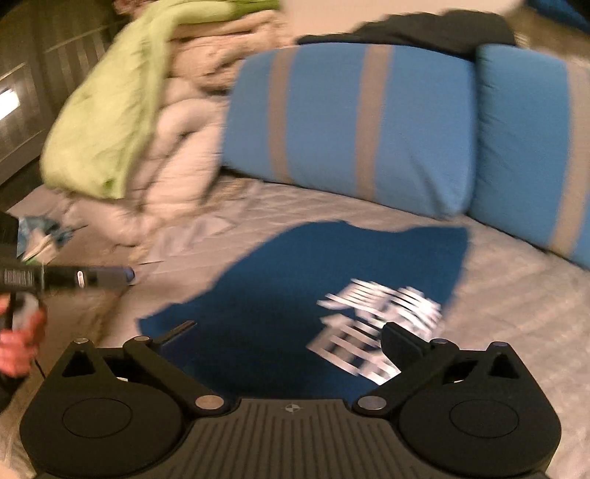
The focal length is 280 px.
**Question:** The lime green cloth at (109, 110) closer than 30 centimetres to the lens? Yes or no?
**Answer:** no

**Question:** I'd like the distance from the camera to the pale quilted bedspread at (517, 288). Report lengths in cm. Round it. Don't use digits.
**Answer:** twenty-nine centimetres

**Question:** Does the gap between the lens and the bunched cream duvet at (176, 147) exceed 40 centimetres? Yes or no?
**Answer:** yes

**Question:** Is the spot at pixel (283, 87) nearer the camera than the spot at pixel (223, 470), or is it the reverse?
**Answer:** the spot at pixel (223, 470)

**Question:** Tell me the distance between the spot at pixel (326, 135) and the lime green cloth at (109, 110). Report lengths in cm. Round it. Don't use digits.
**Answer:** forty-three centimetres

